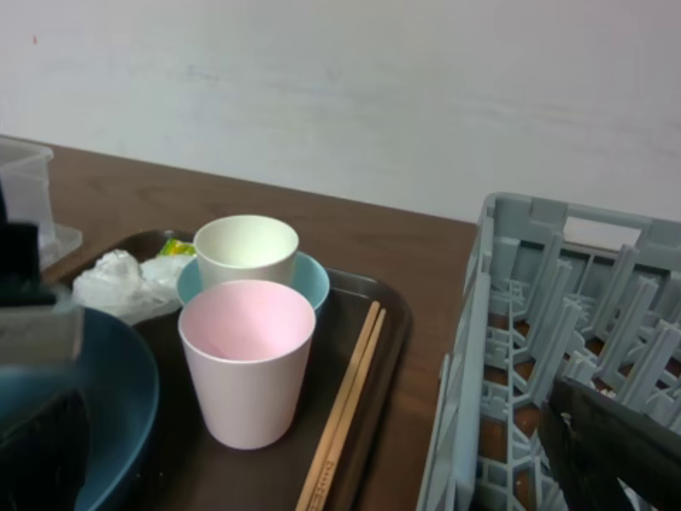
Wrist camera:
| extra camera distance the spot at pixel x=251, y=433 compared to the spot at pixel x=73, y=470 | 0.179 m. |
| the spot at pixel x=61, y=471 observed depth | 0.082 m. |
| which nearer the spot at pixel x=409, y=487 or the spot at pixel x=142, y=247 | The spot at pixel x=409, y=487. |
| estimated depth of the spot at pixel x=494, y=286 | 0.448 m. |
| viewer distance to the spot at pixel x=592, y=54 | 0.499 m. |
